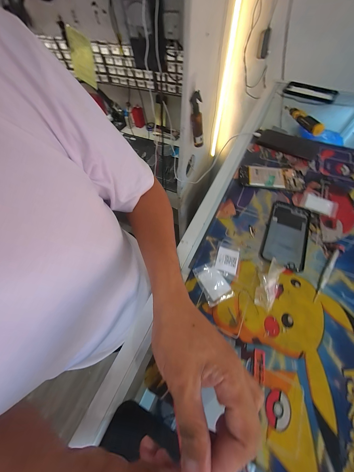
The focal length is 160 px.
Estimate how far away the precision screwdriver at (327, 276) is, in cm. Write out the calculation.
Edges: (341, 245), (313, 299)
Actual size parallel to the image plane ≈ 10.8 cm
Size in pixels = √((341 - 313)² + (299 - 245)²) = 61 px
Distance from the camera = focal length × actual size / size in pixels = 160 × 10.8 / 61 = 28.3 cm
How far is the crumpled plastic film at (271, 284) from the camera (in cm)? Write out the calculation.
Edges: (274, 258), (258, 306)
Actual size parallel to the image plane ≈ 8.8 cm
Size in pixels = √((274 - 258)² + (306 - 258)²) = 51 px
Distance from the camera = focal length × actual size / size in pixels = 160 × 8.8 / 51 = 27.6 cm
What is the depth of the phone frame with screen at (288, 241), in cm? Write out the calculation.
Edges: (296, 206), (280, 265)
Actual size parallel to the image plane ≈ 12.5 cm
Size in pixels = √((296 - 280)² + (265 - 206)²) = 61 px
Distance from the camera = focal length × actual size / size in pixels = 160 × 12.5 / 61 = 32.8 cm
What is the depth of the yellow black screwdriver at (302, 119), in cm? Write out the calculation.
Edges: (284, 107), (322, 133)
Actual size parallel to the image plane ≈ 14.2 cm
Size in pixels = √((322 - 284)² + (133 - 107)²) = 46 px
Distance from the camera = focal length × actual size / size in pixels = 160 × 14.2 / 46 = 49.4 cm
